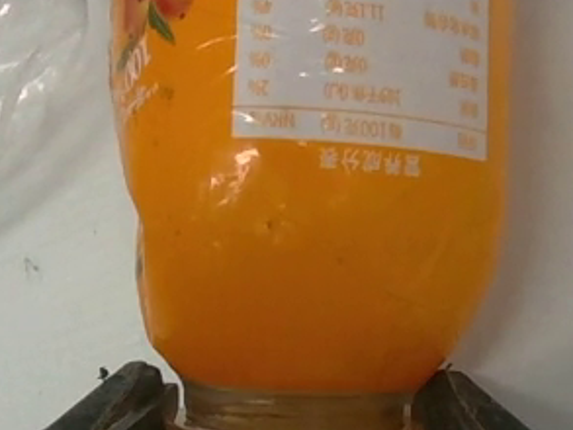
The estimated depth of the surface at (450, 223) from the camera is 11 cm.
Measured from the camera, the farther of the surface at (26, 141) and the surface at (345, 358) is the surface at (26, 141).
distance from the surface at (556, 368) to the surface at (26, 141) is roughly 11 cm
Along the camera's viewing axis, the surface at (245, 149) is 11 cm out.
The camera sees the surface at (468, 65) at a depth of 11 cm.
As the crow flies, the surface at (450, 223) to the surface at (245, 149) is 3 cm.
